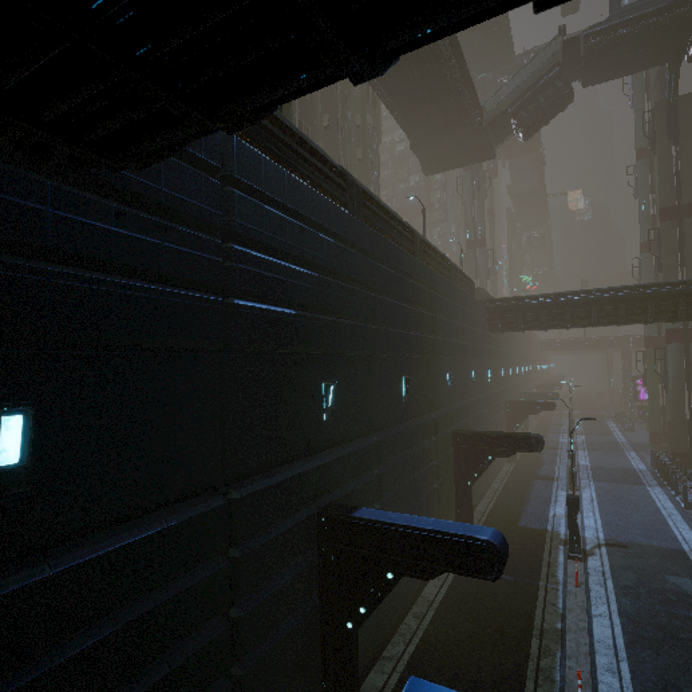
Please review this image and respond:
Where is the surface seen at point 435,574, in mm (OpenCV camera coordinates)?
(1631, 4225, 7939)

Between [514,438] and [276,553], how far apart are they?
45.1 ft

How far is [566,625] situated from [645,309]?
19.1 m

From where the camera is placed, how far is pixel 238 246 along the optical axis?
284 inches

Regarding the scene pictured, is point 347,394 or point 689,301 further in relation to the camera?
point 689,301

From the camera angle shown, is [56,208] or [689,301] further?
[689,301]

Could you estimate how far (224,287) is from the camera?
6.97m

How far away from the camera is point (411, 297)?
1533 centimetres

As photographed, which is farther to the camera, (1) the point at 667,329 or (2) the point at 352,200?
(1) the point at 667,329

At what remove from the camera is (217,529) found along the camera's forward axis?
6.32m

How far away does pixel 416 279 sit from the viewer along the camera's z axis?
1613cm

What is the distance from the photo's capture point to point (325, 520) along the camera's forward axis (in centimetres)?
879

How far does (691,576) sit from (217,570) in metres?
18.4

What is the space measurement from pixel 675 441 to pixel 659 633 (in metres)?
25.0

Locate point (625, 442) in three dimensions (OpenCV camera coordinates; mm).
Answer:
(27115, 9445, 43768)

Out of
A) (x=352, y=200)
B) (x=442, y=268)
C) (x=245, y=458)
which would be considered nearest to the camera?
(x=245, y=458)

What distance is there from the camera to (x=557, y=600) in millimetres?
14659

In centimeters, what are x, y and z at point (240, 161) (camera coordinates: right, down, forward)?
(-182, -315, 728)

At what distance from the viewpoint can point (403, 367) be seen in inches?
585

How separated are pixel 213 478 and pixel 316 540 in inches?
132

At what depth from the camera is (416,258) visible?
643 inches

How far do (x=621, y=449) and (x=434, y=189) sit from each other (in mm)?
48613

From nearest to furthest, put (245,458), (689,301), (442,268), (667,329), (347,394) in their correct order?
(245,458) → (347,394) → (442,268) → (689,301) → (667,329)
